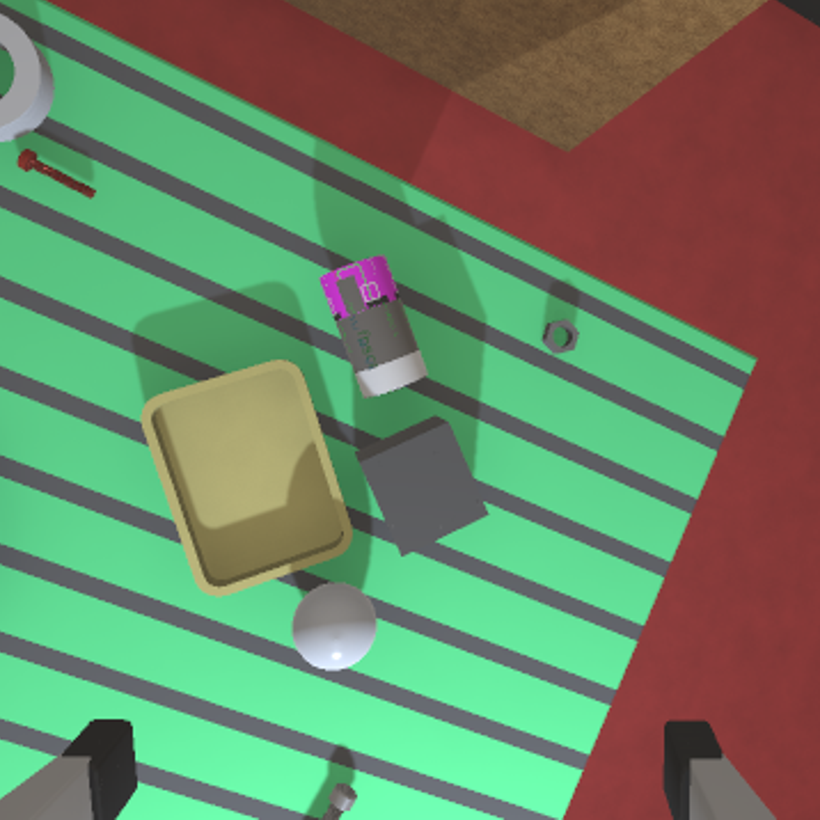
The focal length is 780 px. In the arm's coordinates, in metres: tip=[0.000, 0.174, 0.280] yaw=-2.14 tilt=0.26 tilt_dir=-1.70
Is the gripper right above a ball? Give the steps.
Ball: pixel (333, 626)
Spot straight below the gripper: (344, 522)
Offset right in the image: about -0.007 m
Offset up in the image: about -0.041 m
Image right, in the arm's axes = (cos(yaw), sin(yaw)) = (cos(-2.14), sin(-2.14)) = (-0.539, -0.842)
Image up, in the arm's axes = (-sin(yaw), cos(yaw)) = (0.842, -0.539)
Move = offset right * image right + offset up * image up = -0.007 * (-0.539, -0.842) + (-0.041) * (0.842, -0.539) = (-0.031, 0.028) m
Goal = tip + move = (0.000, 0.174) + (-0.031, 0.028) = (-0.031, 0.202) m
Distance to move = sqrt((-0.031)^2 + 0.028^2) = 0.042 m
Lined up (within 0.02 m)? 0.042 >= 0.02, so no
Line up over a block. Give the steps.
Block: pixel (422, 484)
Spot straight below the gripper: (344, 522)
Offset right in the image: about 0.035 m
Offset up in the image: about 0.021 m
Image right, in the arm's axes = (cos(yaw), sin(yaw)) = (cos(-2.14), sin(-2.14)) = (-0.539, -0.842)
Image up, in the arm's axes = (-sin(yaw), cos(yaw)) = (0.842, -0.539)
Move = offset right * image right + offset up * image up = 0.035 * (-0.539, -0.842) + 0.021 * (0.842, -0.539) = (-0.001, -0.041) m
Goal = tip + move = (0.000, 0.174) + (-0.001, -0.041) = (-0.001, 0.133) m
Distance to move = sqrt((-0.001)^2 + (-0.041)^2) = 0.041 m
Lined up already (within 0.02 m)? 0.041 >= 0.02, so no
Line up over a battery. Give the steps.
Battery: pixel (374, 326)
Spot straight below the gripper: (344, 522)
Offset right in the image: about 0.015 m
Offset up in the image: about 0.094 m
Image right, in the arm's axes = (cos(yaw), sin(yaw)) = (cos(-2.14), sin(-2.14)) = (-0.539, -0.842)
Image up, in the arm's axes = (-sin(yaw), cos(yaw)) = (0.842, -0.539)
Move = offset right * image right + offset up * image up = 0.015 * (-0.539, -0.842) + 0.094 * (0.842, -0.539) = (0.071, -0.063) m
Goal = tip + move = (0.000, 0.174) + (0.071, -0.063) = (0.071, 0.111) m
Distance to move = sqrt(0.071^2 + (-0.063)^2) = 0.095 m
Lined up already (within 0.02 m)? 0.095 >= 0.02, so no
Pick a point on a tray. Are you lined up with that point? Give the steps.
Tray: pixel (248, 477)
Spot straight below the gripper: (344, 522)
Offset right in the image: about -0.045 m
Offset up in the image: about 0.022 m
Image right, in the arm's axes = (cos(yaw), sin(yaw)) = (cos(-2.14), sin(-2.14)) = (-0.539, -0.842)
Image up, in the arm's axes = (-sin(yaw), cos(yaw)) = (0.842, -0.539)
Move = offset right * image right + offset up * image up = -0.045 * (-0.539, -0.842) + 0.022 * (0.842, -0.539) = (0.043, 0.026) m
Goal = tip + move = (0.000, 0.174) + (0.043, 0.026) = (0.043, 0.200) m
Distance to move = sqrt(0.043^2 + 0.026^2) = 0.050 m
Lined up (within 0.02 m)? 0.050 >= 0.02, so no
